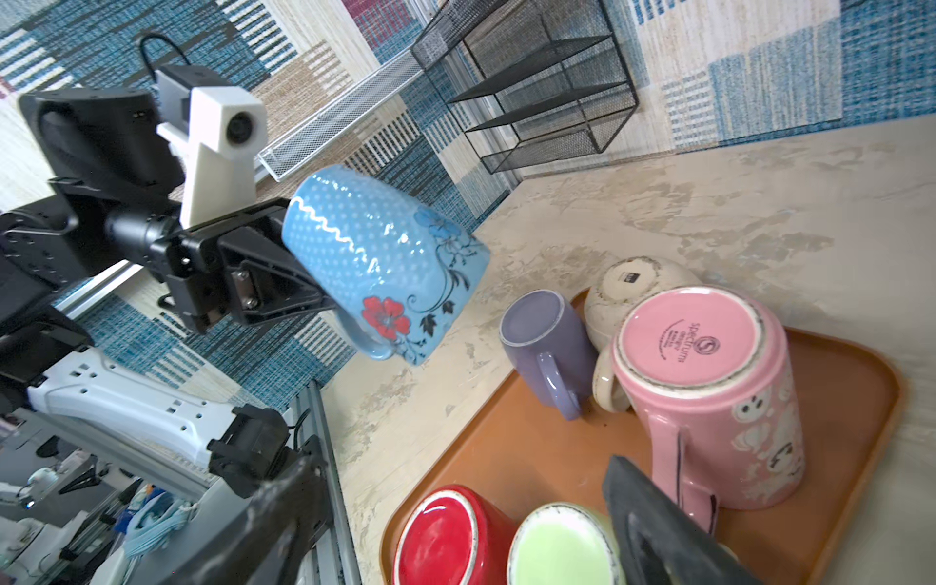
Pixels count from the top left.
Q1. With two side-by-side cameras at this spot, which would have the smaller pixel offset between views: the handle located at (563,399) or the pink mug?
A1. the handle

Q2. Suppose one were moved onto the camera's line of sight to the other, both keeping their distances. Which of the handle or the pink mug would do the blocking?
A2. the pink mug

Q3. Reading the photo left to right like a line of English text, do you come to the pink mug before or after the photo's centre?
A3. after

